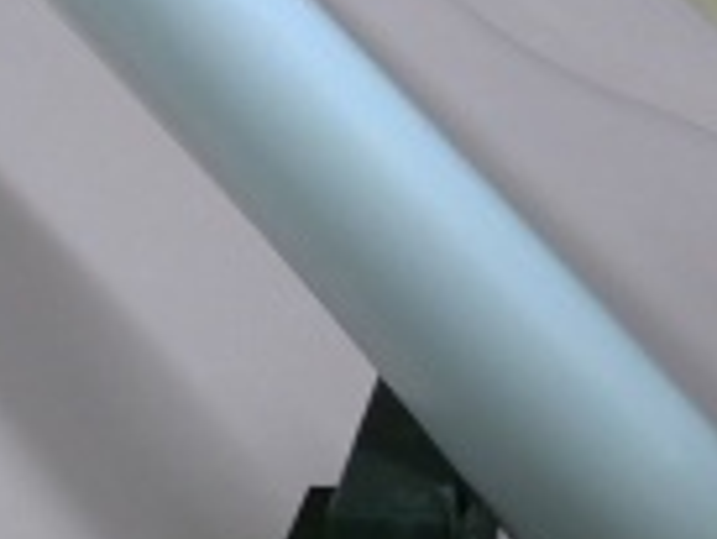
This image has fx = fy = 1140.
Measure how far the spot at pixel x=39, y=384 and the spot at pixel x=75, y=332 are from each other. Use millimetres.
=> 8 mm
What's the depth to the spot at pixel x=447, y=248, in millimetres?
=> 75 mm
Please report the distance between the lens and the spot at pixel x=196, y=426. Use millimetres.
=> 152 mm
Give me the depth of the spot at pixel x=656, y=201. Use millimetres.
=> 173 mm
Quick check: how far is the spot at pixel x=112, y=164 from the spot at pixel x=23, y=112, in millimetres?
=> 16 mm
